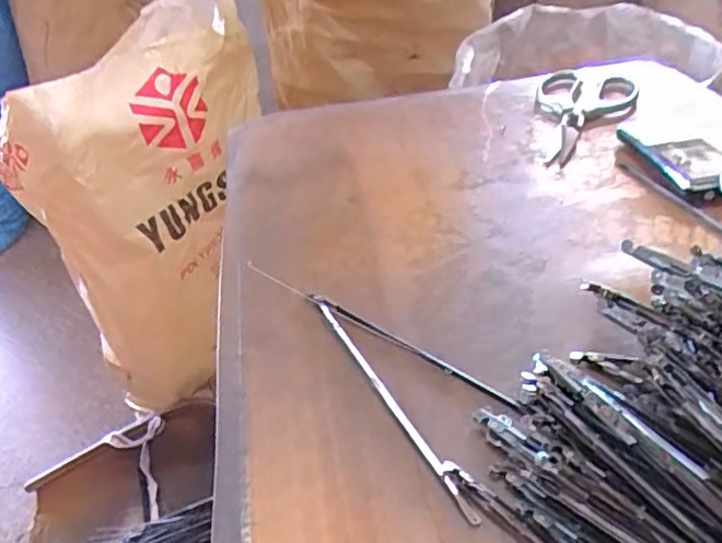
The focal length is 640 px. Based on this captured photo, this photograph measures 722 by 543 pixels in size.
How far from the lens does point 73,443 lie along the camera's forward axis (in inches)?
46.19

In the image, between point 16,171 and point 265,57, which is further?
point 265,57

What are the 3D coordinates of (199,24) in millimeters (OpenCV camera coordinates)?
(-268, -409, 1063)

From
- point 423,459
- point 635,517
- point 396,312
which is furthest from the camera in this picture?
point 396,312

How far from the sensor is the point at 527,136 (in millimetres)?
588

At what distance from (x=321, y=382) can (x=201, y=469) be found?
75.1cm

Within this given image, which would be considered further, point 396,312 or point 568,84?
point 568,84

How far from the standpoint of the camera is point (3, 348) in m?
1.549

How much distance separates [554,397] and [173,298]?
0.753 m

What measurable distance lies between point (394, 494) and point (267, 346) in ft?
0.425

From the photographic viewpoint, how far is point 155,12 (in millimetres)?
1125

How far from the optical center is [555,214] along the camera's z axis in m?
0.485

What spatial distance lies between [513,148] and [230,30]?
63.8cm

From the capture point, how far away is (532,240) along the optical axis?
45.0 centimetres

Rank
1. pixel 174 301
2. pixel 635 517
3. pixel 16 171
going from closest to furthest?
pixel 635 517 < pixel 16 171 < pixel 174 301

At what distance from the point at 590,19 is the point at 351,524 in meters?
0.924

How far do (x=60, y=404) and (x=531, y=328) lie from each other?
3.733 feet

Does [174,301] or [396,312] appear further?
[174,301]

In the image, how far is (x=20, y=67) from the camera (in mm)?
1801

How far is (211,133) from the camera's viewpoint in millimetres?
967

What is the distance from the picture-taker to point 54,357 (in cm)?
137.3

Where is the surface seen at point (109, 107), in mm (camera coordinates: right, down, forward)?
(-339, -221, 865)

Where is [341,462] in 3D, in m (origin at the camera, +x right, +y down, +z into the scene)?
(-0.009, 0.093, 0.314)
